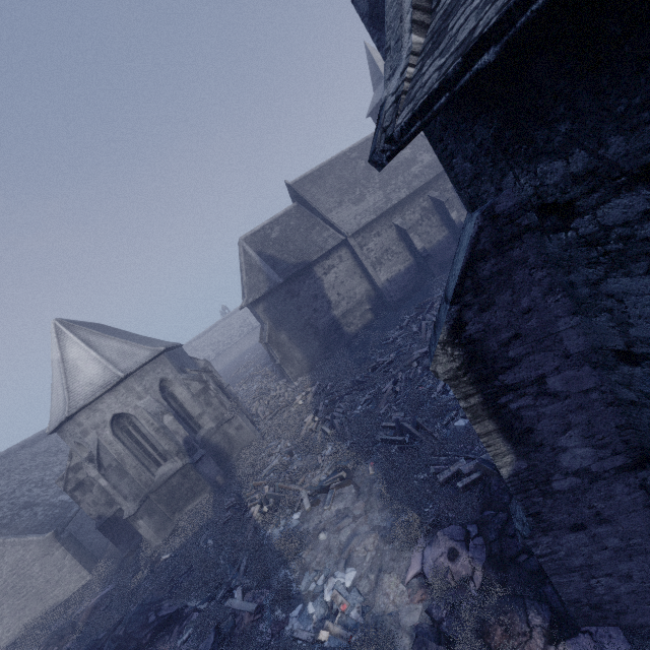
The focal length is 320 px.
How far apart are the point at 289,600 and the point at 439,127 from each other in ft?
34.7

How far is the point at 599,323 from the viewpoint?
9.79 ft

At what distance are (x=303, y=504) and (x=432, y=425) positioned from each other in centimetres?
526

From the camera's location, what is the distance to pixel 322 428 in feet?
49.5

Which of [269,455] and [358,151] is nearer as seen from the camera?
[269,455]

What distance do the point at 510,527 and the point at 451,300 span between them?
17.1 ft

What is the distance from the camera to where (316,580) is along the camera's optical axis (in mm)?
8461

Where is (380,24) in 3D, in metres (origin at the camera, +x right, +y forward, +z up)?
(0.94, 5.51, 5.09)

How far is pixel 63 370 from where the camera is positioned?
1609 cm

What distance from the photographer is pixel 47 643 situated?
12883 millimetres

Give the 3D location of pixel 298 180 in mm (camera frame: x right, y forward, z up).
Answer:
(-2268, 27391, 12197)

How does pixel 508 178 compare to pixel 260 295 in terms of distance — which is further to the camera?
pixel 260 295

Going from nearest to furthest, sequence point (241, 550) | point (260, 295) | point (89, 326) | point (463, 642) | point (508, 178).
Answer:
point (508, 178), point (463, 642), point (241, 550), point (89, 326), point (260, 295)

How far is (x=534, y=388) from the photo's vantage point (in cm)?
350

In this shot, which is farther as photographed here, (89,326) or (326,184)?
(326,184)

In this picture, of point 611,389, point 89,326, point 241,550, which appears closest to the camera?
point 611,389

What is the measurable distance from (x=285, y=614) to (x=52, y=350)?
17037mm

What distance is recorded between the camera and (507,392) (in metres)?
3.59

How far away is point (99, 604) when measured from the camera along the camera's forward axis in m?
13.9

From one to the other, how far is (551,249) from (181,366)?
21.2 meters

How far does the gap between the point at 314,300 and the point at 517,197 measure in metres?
21.7

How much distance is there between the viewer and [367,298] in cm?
2595

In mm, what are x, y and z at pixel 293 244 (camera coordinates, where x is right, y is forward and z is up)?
(-2469, 25078, 6230)
